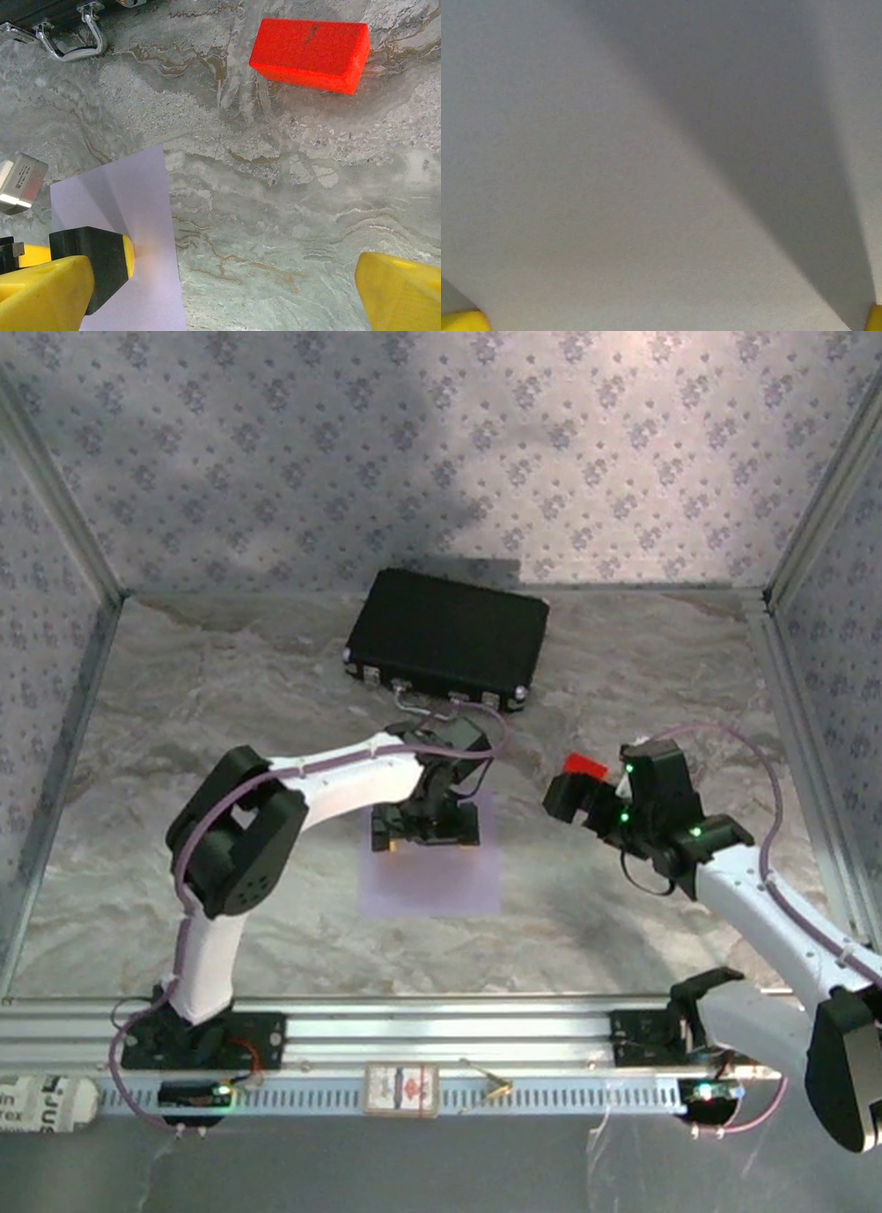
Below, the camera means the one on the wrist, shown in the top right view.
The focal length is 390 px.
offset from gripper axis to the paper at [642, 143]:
Left by 0.006 metres, up by 0.047 metres
